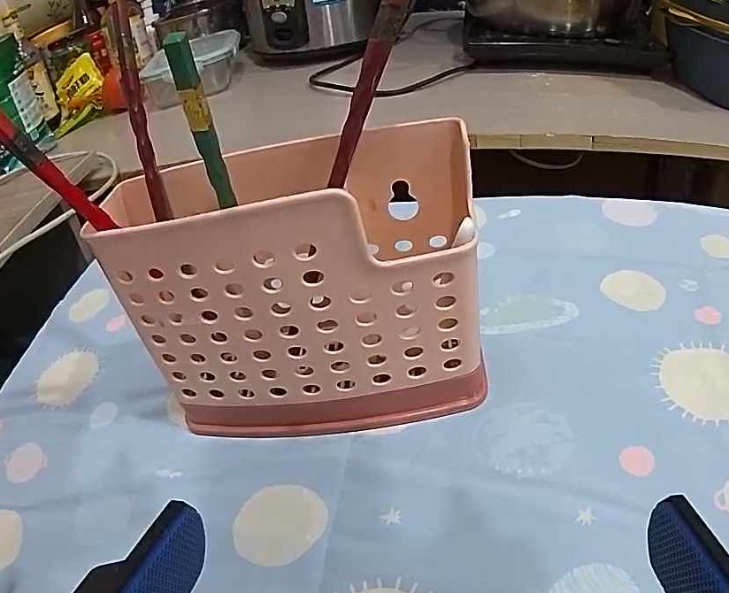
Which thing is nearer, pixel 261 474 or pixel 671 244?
pixel 261 474

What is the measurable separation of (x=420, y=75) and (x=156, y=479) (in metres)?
0.576

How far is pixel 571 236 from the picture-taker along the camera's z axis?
41.1cm

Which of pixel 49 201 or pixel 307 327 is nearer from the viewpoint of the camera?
pixel 307 327

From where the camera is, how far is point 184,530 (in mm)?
93

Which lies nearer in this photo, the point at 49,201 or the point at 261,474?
the point at 261,474

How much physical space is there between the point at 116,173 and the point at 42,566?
451 millimetres

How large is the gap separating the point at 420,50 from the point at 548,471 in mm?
702

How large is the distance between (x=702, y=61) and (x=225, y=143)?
0.568 m

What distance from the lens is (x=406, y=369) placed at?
28.2 centimetres

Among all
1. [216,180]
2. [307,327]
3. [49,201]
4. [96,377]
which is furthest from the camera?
[49,201]

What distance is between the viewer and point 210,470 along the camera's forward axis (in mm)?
298

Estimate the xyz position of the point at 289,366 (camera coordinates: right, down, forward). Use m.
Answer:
(-0.039, 0.035, 0.279)

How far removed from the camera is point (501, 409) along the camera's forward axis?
29.3 centimetres

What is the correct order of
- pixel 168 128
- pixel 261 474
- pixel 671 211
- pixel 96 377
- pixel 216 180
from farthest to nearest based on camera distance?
1. pixel 168 128
2. pixel 671 211
3. pixel 96 377
4. pixel 261 474
5. pixel 216 180

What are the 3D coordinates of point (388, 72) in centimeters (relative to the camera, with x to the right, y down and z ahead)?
(2.7, -30.7, 70.6)

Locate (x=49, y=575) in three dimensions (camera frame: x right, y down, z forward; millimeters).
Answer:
(-192, 156, 254)

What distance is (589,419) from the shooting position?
0.275 metres

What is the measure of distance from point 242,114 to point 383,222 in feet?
1.457

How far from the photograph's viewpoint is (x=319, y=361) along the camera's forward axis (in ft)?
0.905

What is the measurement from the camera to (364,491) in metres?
0.269

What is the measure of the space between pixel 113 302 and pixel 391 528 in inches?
13.18

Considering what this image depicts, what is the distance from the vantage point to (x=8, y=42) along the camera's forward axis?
625 millimetres
